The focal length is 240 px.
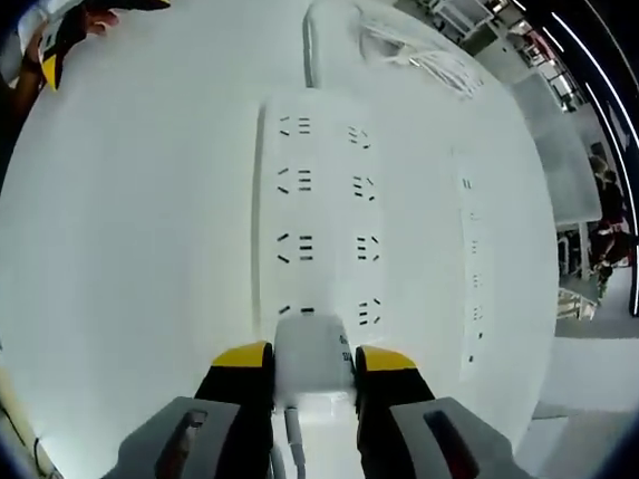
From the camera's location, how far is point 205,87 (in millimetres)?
172

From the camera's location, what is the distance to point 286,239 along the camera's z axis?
5.93 inches

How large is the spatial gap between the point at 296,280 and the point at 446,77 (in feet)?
1.368

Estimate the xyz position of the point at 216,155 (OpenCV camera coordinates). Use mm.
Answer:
(-83, -68, 170)

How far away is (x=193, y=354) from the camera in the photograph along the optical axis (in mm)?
145

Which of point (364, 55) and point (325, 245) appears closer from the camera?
point (325, 245)

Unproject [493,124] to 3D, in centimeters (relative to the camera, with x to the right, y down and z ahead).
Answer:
(36.9, -24.6, 35.4)

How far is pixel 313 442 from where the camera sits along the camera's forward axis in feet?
0.535

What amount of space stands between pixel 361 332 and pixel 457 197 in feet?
0.701

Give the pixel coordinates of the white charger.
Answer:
(313, 356)

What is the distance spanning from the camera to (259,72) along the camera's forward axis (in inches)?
7.59

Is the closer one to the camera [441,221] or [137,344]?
[137,344]

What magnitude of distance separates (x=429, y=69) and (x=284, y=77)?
0.263 m

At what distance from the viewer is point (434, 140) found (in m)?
0.260

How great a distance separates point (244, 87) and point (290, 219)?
148 mm

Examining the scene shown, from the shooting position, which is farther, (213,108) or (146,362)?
(213,108)

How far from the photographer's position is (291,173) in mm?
159

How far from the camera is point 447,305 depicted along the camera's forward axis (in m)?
0.229

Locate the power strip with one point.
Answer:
[313,200]
